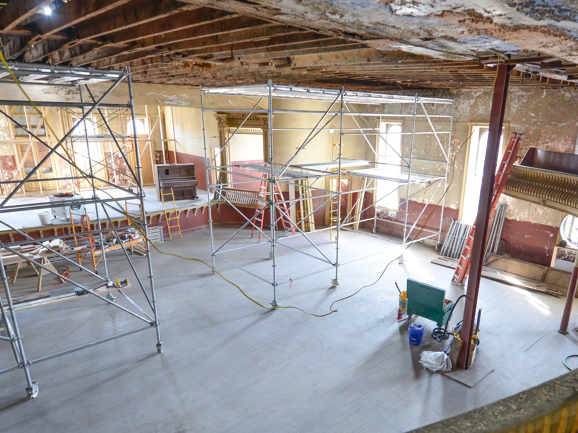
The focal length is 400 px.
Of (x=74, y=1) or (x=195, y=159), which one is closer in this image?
(x=74, y=1)

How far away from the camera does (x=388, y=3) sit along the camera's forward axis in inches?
97.4

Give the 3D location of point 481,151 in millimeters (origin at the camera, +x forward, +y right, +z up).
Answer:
(11051, 5505, 1820)

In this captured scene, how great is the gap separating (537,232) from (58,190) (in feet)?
53.1

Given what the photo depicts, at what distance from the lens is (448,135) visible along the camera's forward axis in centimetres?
1152

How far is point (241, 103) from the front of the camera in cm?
1348

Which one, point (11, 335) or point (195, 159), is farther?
point (195, 159)

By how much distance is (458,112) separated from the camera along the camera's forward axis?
11278mm

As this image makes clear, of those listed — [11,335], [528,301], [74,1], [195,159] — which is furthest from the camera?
[195,159]

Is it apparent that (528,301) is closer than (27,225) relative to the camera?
Yes

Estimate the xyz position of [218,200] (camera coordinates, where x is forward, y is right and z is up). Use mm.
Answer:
(12481, -2002, 421)

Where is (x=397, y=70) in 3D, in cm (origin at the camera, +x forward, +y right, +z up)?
(653, 178, 231)

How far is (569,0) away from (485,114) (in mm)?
9468

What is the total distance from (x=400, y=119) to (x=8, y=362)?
1138cm

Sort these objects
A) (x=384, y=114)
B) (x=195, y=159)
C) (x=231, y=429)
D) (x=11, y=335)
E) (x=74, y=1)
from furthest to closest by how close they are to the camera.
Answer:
(x=195, y=159) > (x=384, y=114) > (x=11, y=335) > (x=231, y=429) > (x=74, y=1)

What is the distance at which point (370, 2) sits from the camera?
246cm

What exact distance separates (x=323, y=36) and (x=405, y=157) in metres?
9.16

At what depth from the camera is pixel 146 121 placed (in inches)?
715

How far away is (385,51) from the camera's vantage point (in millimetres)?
5193

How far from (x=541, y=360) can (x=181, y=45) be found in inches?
290

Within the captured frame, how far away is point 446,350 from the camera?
6493 millimetres

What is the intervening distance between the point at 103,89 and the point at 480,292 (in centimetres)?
1030

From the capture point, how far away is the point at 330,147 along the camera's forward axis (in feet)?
46.5
